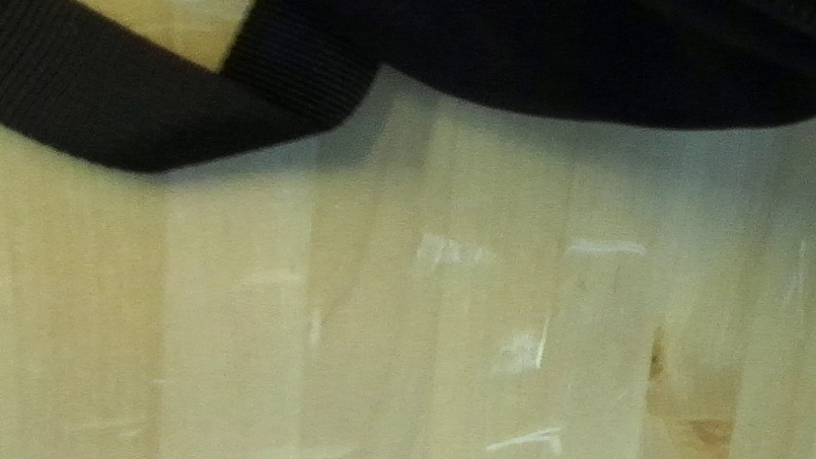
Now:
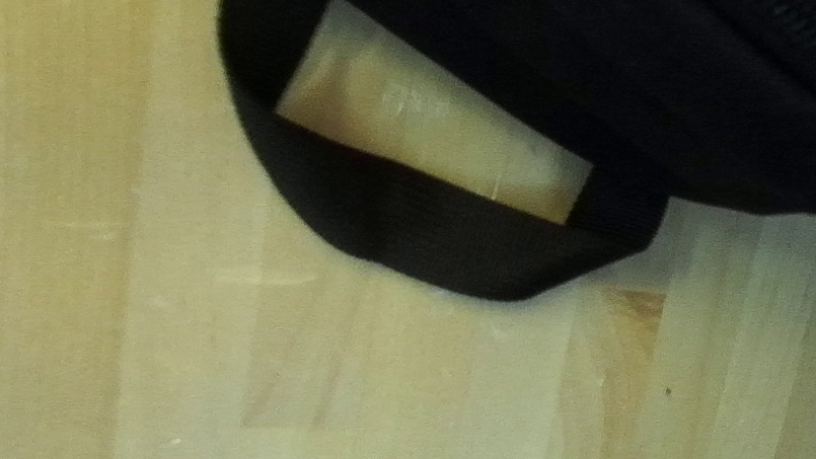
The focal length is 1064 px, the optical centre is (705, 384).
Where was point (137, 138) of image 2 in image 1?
[156, 326]
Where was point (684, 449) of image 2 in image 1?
out of view
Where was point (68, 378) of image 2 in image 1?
out of view
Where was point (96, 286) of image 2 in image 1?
out of view
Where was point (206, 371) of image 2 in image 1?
out of view
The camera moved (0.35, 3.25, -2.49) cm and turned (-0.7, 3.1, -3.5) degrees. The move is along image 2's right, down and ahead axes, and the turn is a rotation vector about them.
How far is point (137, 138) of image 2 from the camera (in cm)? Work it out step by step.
Match in image 1: (156, 326)
Lens distortion: small
With the camera's turn undone = (156, 326) rotated by (0.7, -3.1, 3.5) degrees = (86, 275)
Parallax in y = 275 - 138 = 137 px
Pixels from centre = 275 - 384 = -109 px
Depth = (focal length · move down - pixels from centre · move ahead) / parallax = (1064 · 3.25 - (-109) · (-2.49)) / 137 = (3458 - 271.41) / 137 = 3186.59 / 137 = 23.3 cm
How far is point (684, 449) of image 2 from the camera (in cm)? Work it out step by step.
Match in image 1: out of view, so can't triangulate
Depth ≈ 33.9 cm
